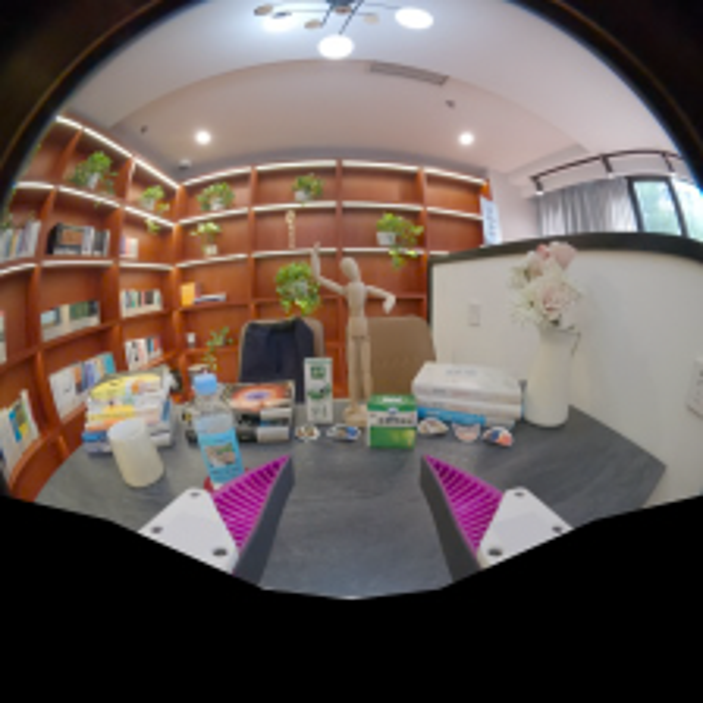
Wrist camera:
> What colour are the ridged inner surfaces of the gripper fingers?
Magenta-purple
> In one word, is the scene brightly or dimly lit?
Brightly
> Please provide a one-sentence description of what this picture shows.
A gripper with two ridged fingers faces a grey table holding books, a bottle, a cup, small cartons, a mannequin figure and a vase of flowers, with bookshelves and plants behind.
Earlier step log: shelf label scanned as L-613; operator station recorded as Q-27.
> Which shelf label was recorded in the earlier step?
L-613
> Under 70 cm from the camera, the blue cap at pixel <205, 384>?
yep
